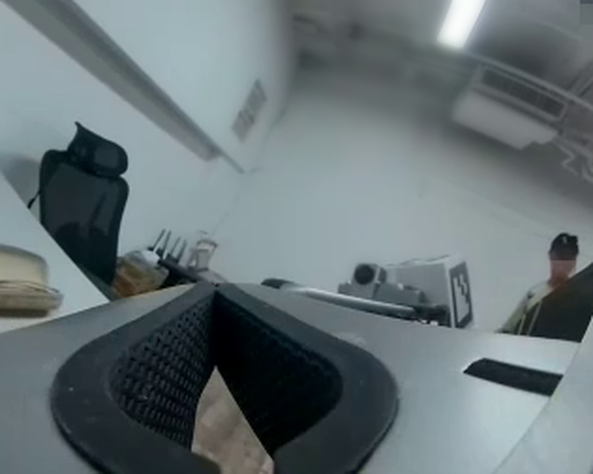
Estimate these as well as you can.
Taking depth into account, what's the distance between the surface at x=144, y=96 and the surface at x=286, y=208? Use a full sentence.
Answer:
The surface at x=144, y=96 and the surface at x=286, y=208 sit about 6.4 feet from each other.
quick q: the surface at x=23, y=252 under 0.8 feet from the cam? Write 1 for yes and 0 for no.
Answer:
0
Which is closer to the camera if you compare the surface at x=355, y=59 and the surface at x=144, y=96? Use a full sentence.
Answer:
Out of the surface at x=355, y=59 and the surface at x=144, y=96, closest to the camera is the surface at x=144, y=96.
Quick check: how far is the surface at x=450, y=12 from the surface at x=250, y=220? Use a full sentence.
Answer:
distance from the surface at x=450, y=12 to the surface at x=250, y=220 is roughly 8.4 feet
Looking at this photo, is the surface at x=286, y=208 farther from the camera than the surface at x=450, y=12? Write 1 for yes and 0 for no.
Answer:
1
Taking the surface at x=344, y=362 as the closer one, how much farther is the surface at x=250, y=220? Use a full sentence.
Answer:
Depth-wise, the surface at x=250, y=220 exceeds the surface at x=344, y=362 by 9.9 feet.
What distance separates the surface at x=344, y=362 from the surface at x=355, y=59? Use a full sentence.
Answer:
The vector from the surface at x=344, y=362 to the surface at x=355, y=59 has a length of 11.3 feet.
